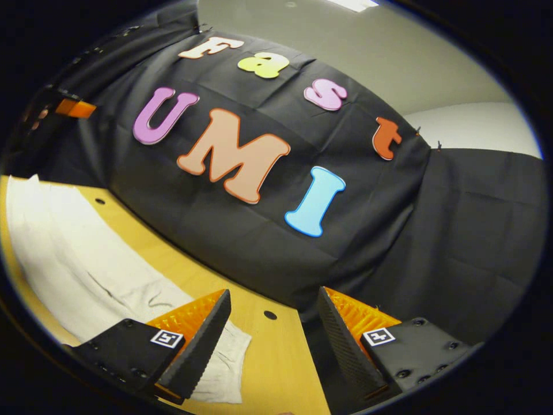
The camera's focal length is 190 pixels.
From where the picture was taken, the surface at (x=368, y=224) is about 80.3 cm away.
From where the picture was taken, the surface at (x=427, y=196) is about 82.8 cm away.
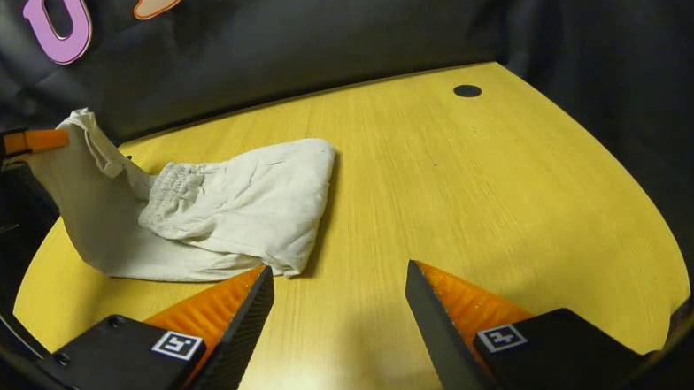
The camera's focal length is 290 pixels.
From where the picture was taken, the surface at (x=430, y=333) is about 10.9 cm away.
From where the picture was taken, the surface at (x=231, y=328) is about 9.1 cm away.
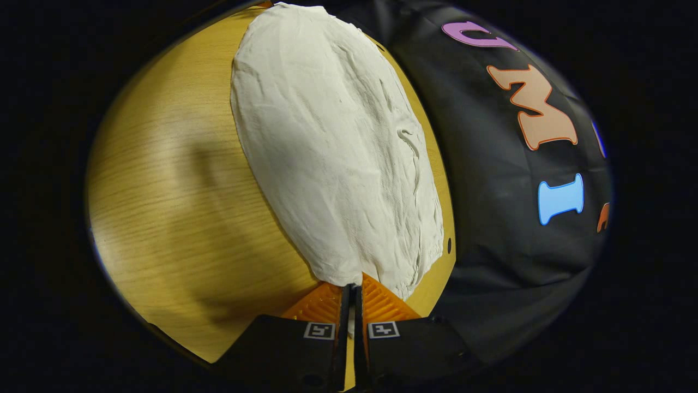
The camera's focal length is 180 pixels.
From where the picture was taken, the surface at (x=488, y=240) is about 54.2 cm away.
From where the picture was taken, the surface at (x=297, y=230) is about 11.9 cm away.
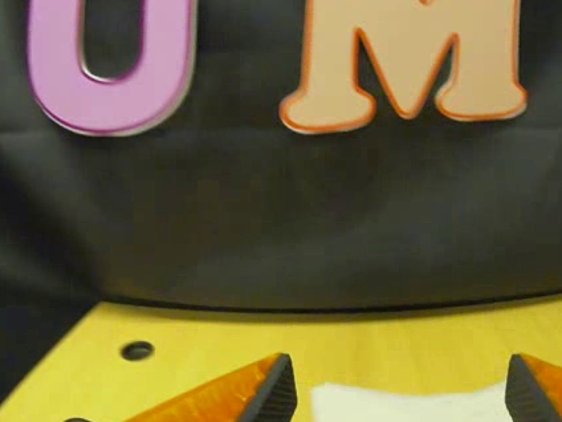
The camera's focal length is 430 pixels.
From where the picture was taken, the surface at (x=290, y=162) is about 53.9 cm away.
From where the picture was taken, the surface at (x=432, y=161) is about 52.5 cm away.
